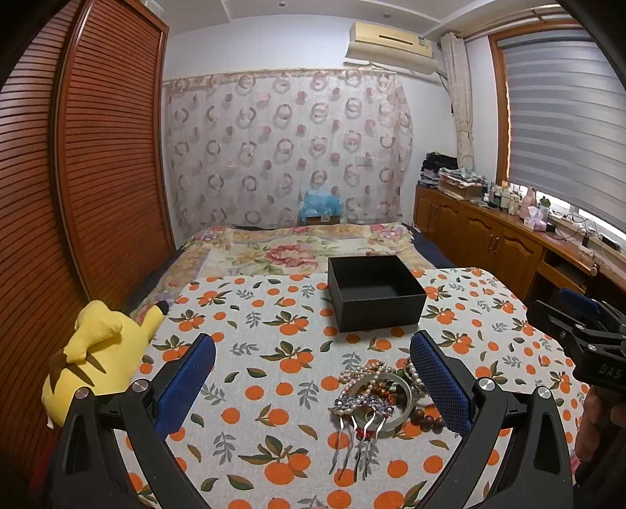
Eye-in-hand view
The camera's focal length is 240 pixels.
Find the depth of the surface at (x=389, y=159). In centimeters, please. 203.5 centimeters
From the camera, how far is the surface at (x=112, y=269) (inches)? 27.2 inches
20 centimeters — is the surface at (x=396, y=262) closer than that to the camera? no
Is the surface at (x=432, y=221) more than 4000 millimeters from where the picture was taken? no
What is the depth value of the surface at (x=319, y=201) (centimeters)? 215.9 centimeters
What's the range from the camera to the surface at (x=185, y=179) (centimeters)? 192.5 centimeters
